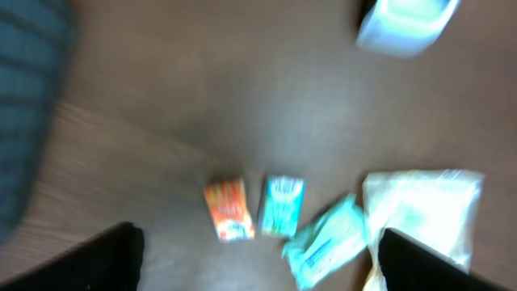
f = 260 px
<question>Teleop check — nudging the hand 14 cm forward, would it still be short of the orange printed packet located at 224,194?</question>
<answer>yes</answer>
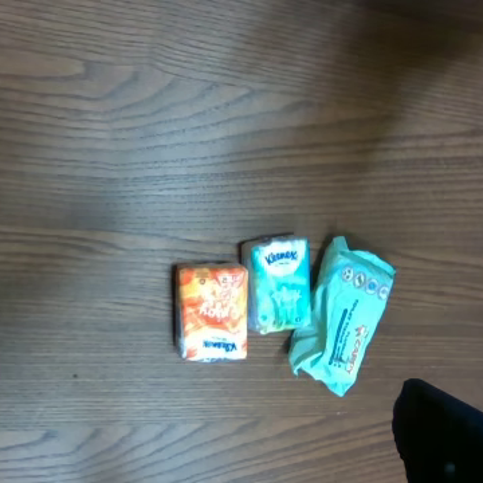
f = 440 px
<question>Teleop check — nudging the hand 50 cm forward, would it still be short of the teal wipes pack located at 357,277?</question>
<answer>no</answer>
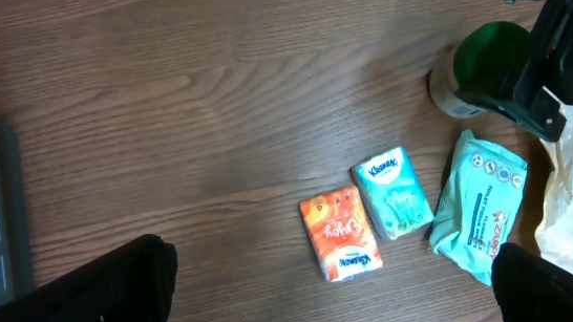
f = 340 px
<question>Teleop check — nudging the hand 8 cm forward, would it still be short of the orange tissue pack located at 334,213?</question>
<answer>yes</answer>
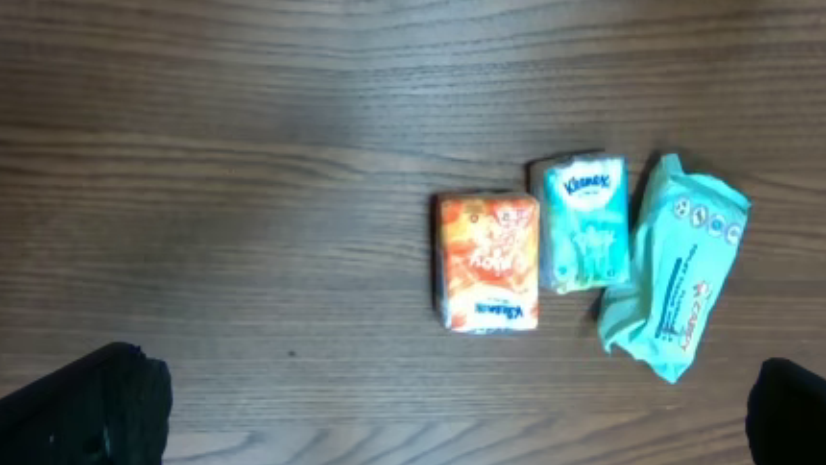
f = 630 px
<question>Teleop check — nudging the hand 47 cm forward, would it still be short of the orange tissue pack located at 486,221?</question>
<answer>no</answer>
